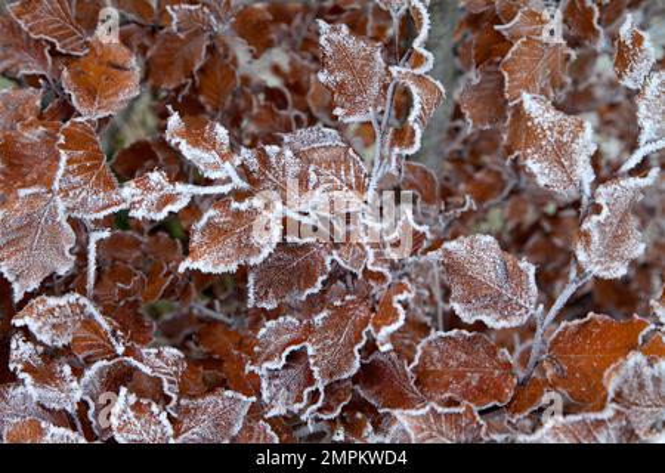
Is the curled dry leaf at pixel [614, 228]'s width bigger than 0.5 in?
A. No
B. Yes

B

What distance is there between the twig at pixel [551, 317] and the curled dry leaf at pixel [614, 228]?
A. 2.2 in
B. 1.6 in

A

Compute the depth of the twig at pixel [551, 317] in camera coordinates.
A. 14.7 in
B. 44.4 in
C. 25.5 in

C

